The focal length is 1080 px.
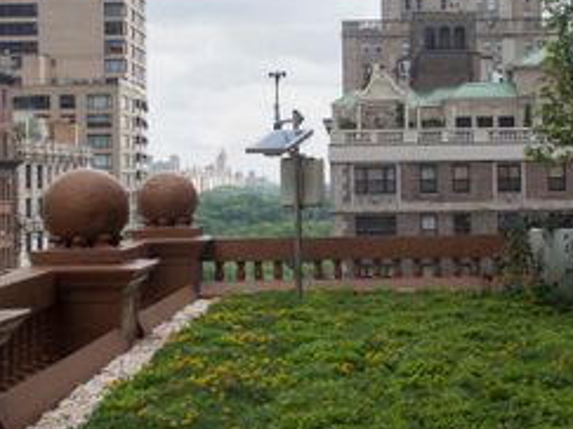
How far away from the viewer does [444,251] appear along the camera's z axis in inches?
642

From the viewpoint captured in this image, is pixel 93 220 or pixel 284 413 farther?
pixel 93 220

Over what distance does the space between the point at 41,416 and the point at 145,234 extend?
742 cm

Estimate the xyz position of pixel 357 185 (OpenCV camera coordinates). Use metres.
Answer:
(3.51, -1.46, 53.16)

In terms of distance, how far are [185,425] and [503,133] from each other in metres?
46.6

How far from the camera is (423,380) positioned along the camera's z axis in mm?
8625

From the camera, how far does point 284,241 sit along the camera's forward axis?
16684 millimetres

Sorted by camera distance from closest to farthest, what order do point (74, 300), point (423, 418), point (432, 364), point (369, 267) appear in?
point (423, 418)
point (432, 364)
point (74, 300)
point (369, 267)

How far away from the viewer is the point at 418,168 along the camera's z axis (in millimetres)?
53005

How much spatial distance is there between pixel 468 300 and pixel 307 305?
2107 millimetres

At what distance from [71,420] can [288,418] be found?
1778 mm

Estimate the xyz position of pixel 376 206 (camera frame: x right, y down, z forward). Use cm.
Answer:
(445, -42, 5326)

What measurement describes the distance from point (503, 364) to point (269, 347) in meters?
2.59

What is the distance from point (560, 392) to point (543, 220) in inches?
250

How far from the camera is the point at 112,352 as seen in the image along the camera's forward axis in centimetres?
1080

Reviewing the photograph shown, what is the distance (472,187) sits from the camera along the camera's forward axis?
171 ft

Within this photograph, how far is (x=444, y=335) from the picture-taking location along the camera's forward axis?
10.9 metres

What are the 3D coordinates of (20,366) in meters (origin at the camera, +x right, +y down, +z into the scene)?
(-2.14, 1.22, 9.02)

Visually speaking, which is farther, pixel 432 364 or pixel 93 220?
pixel 93 220

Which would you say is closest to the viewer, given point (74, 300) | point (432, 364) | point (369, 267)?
point (432, 364)

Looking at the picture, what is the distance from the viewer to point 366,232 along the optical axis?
5282 centimetres

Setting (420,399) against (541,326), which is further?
(541,326)

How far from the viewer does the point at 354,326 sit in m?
12.0
